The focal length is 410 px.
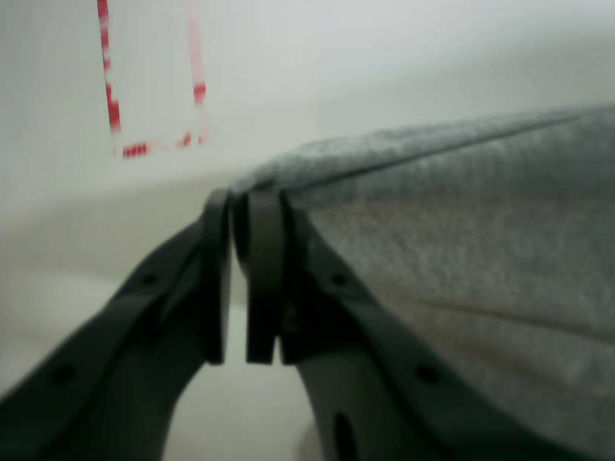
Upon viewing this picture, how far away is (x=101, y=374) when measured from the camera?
0.057 metres

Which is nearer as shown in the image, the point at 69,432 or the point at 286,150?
the point at 69,432

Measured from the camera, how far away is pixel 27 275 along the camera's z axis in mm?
324

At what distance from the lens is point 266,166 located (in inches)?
10.94

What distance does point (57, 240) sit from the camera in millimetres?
319

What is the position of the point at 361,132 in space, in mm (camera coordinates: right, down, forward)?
(33, -63, 270)

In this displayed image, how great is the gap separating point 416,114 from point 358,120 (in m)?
0.035

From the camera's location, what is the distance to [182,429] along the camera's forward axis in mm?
283

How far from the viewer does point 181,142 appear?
298 millimetres

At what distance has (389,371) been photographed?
0.211 ft

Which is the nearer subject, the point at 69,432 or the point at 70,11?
the point at 69,432

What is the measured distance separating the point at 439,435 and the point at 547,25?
270 mm

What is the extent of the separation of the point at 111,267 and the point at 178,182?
88mm

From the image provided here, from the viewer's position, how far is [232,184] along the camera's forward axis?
28.6 centimetres

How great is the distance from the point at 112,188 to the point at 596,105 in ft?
1.048

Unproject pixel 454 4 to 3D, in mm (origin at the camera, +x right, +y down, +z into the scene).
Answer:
(88, -137, 264)

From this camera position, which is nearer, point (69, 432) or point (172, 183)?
point (69, 432)

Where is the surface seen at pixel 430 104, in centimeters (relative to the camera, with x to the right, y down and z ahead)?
(7.3, -7.6, 26.2)

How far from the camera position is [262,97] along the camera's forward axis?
0.941 feet

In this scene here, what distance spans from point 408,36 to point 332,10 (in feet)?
0.178

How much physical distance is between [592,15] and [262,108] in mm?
193
